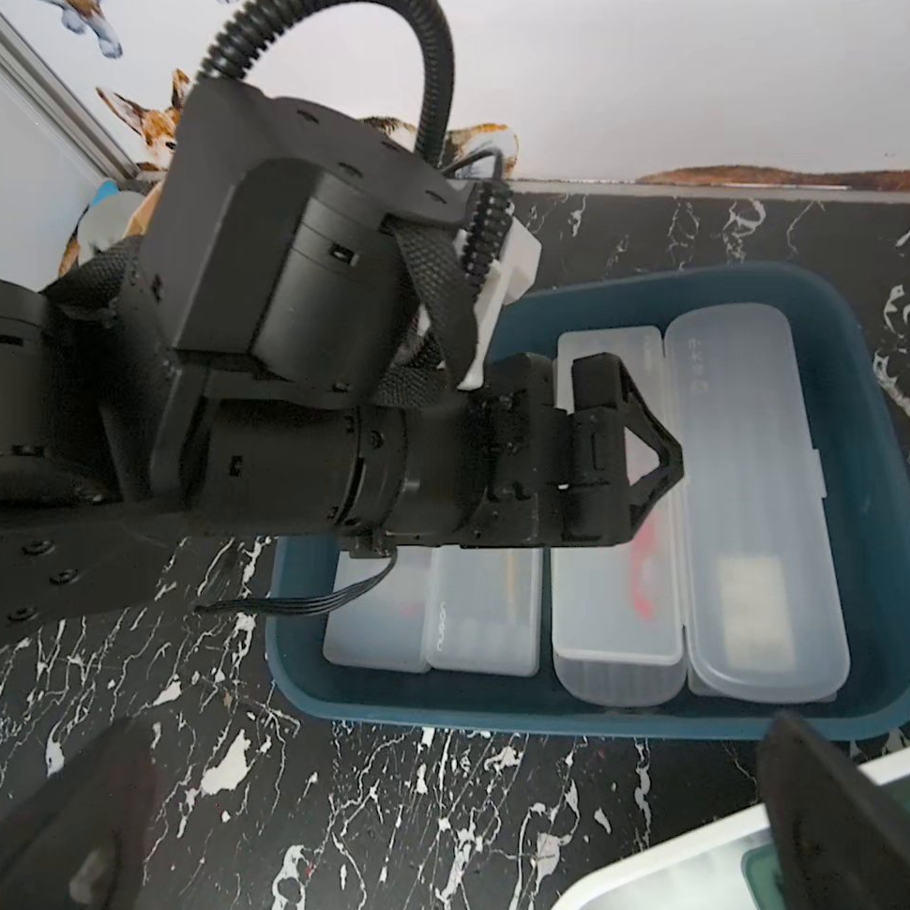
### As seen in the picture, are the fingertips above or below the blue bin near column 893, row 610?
In the picture, the fingertips are below the blue bin near column 893, row 610.

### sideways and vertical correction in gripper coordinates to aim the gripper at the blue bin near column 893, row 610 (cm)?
The sideways and vertical offset from the gripper's axis to the blue bin near column 893, row 610 is 20.9 centimetres to the right and 13.7 centimetres down.

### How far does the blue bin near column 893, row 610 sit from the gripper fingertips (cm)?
Distance from the claw tips to the blue bin near column 893, row 610 is estimated at 30.0 centimetres.

